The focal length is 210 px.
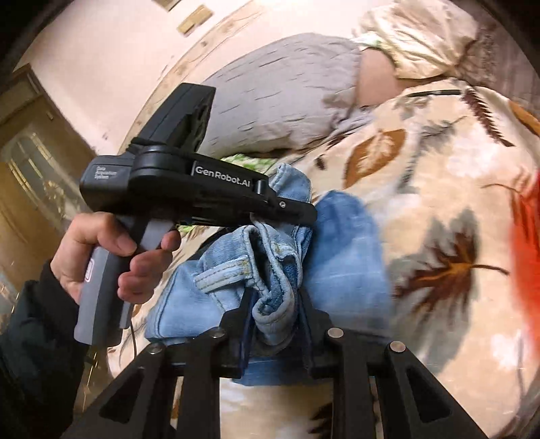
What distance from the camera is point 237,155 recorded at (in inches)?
21.86

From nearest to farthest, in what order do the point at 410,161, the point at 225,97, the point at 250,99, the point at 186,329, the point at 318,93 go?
the point at 186,329 → the point at 410,161 → the point at 318,93 → the point at 250,99 → the point at 225,97

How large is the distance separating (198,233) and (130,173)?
46.9 cm

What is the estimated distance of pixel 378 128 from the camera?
1.088ft

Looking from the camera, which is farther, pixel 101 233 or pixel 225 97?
pixel 225 97

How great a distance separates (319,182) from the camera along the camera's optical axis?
13.57 inches

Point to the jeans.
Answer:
(344,256)

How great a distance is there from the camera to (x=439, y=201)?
17.1 cm

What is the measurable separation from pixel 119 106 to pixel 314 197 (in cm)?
129.9

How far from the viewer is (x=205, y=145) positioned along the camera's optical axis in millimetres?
587

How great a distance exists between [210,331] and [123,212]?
89mm

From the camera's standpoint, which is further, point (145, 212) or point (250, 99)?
point (250, 99)

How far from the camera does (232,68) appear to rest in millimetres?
485

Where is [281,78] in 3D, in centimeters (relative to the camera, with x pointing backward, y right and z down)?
(-40.3, 2.2, -39.4)

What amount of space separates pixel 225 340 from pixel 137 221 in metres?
0.091

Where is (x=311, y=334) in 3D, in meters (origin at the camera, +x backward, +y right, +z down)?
(-0.079, 0.016, 0.040)

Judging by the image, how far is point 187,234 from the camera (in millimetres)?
580

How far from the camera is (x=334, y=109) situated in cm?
39.0
